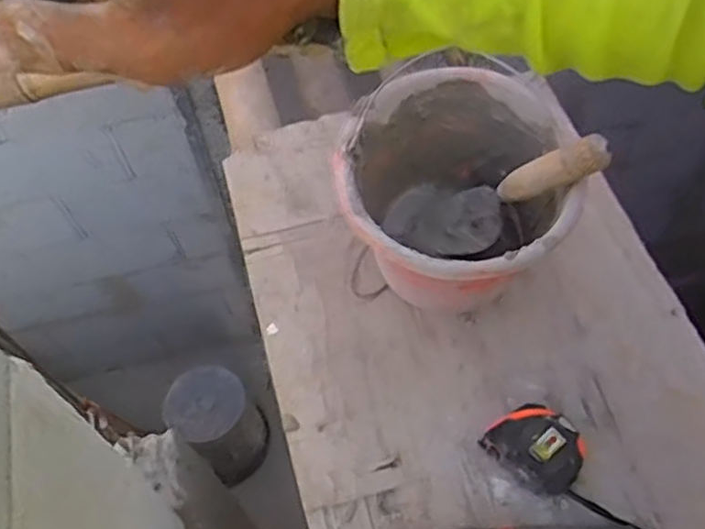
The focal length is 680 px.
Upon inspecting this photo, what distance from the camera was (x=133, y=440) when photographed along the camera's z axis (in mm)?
793

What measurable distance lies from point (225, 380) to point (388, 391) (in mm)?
1692

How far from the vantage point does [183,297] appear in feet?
7.576

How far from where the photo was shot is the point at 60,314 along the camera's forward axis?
91.56 inches

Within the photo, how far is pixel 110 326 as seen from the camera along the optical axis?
94.34 inches

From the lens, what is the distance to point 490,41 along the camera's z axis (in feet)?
0.913

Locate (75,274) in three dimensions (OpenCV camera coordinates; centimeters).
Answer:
(-87.7, 3.3, 222.8)

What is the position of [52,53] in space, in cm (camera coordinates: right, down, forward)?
(-9.4, -6.7, 22.4)

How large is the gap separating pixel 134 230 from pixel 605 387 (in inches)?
67.42

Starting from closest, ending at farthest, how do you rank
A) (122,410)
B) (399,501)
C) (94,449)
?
(94,449)
(399,501)
(122,410)

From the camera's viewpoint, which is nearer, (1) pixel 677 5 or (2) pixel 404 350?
(1) pixel 677 5

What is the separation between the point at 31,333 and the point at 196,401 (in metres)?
0.596

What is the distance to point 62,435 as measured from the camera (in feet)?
1.607

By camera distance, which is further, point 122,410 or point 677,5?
point 122,410

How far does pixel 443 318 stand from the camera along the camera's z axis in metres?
0.722

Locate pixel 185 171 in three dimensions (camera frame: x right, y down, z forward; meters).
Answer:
(-0.457, -0.254, 1.922)

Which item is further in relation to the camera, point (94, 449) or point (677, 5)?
point (94, 449)

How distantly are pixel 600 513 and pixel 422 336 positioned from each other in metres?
0.241

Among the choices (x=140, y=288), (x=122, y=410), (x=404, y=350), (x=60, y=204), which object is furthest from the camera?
(x=122, y=410)

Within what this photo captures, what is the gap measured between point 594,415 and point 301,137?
48.6 cm

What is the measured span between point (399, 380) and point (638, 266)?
0.993 ft

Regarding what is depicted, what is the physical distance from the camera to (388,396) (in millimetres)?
681

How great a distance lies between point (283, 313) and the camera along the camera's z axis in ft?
2.435
